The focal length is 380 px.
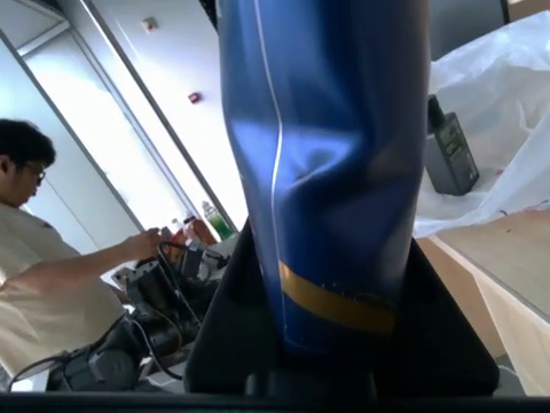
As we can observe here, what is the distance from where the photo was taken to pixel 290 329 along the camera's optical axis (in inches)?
2.67

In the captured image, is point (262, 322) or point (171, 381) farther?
point (171, 381)

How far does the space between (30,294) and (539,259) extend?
1.274m

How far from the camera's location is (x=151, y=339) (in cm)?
55.6

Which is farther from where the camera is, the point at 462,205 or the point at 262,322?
the point at 462,205

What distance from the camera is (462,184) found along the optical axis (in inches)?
19.27

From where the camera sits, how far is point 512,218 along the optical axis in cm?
39.8

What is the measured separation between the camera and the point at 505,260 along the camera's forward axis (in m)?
0.350

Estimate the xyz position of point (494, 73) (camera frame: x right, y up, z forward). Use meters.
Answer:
(0.301, 0.181, 0.497)

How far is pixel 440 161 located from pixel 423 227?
0.411 feet

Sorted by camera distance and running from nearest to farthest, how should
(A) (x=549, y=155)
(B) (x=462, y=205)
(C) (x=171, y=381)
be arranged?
(A) (x=549, y=155)
(B) (x=462, y=205)
(C) (x=171, y=381)

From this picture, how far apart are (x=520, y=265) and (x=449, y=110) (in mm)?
294

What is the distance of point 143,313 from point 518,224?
1.651 feet

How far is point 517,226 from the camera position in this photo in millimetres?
382

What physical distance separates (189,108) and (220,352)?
401.7 cm

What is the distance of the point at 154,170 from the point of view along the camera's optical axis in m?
3.952

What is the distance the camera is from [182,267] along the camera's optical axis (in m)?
0.580

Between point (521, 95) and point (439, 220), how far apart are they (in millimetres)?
256

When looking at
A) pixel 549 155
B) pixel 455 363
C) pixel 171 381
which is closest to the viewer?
pixel 455 363

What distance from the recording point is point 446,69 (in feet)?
1.731

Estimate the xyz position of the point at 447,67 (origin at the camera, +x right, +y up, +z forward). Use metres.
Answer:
(0.248, 0.200, 0.526)

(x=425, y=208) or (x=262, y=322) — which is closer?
(x=262, y=322)

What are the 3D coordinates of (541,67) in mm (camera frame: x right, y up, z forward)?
(339, 177, 457)
